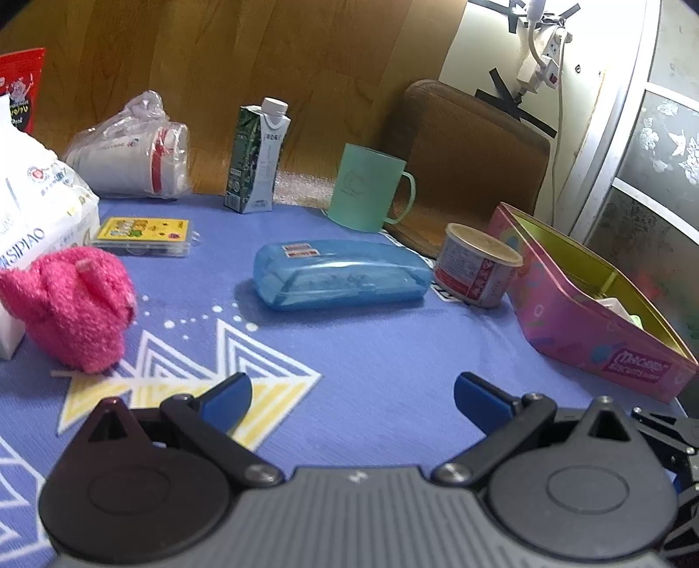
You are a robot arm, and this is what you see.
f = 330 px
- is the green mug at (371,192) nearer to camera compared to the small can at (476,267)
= no
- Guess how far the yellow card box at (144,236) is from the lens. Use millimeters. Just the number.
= 216
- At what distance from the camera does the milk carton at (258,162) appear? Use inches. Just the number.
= 12.6
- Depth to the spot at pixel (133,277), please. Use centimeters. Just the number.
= 18.7
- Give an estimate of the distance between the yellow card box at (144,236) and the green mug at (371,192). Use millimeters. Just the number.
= 261
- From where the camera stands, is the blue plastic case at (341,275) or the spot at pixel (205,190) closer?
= blue plastic case at (341,275)
